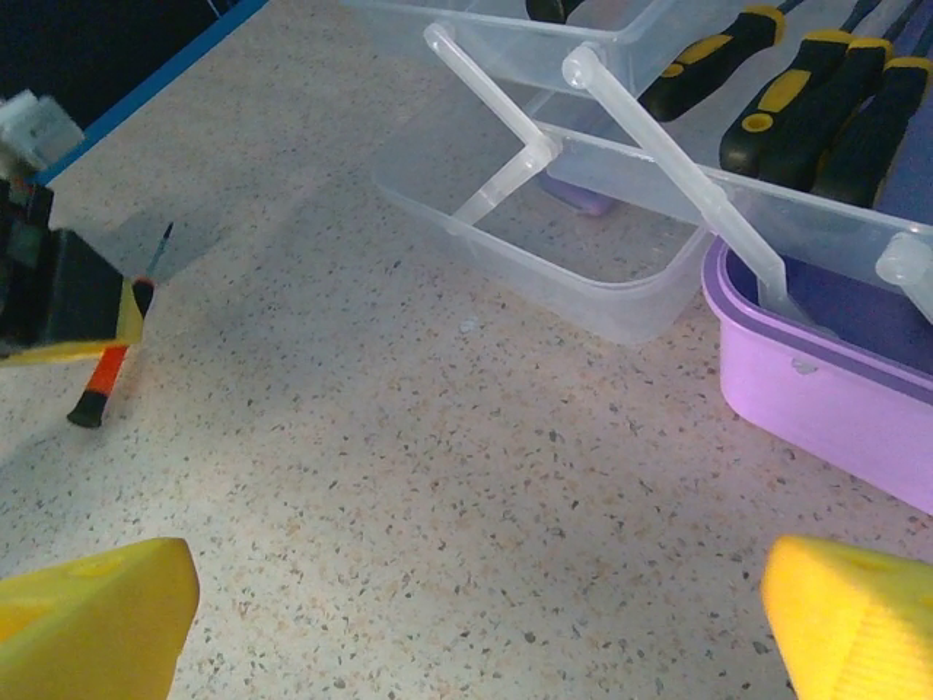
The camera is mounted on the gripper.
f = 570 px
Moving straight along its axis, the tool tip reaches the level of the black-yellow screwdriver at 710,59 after 0.145 meters.
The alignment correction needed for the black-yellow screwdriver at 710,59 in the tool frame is 0.079 meters right and 0.078 meters up.
